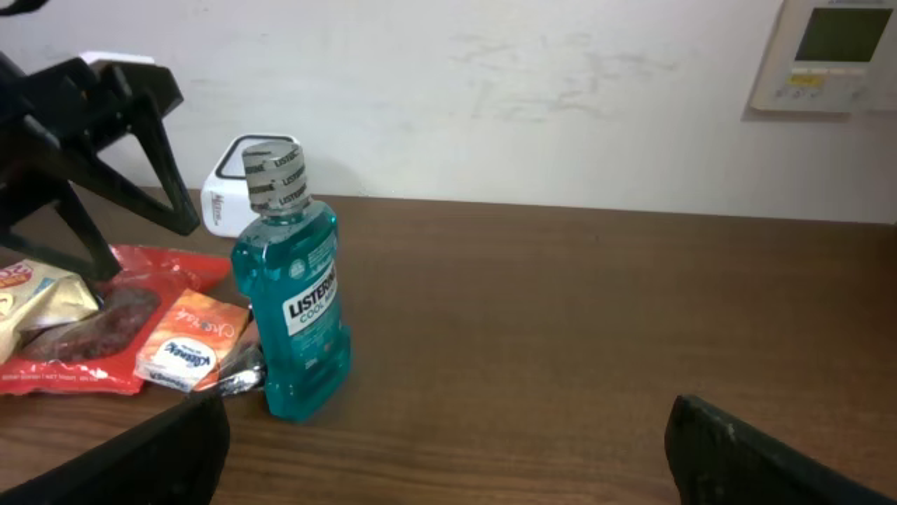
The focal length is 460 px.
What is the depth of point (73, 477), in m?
0.06
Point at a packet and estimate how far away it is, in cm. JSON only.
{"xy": [185, 351], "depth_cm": 30.7}
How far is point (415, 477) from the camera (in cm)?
26.7
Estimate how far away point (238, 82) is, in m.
0.58
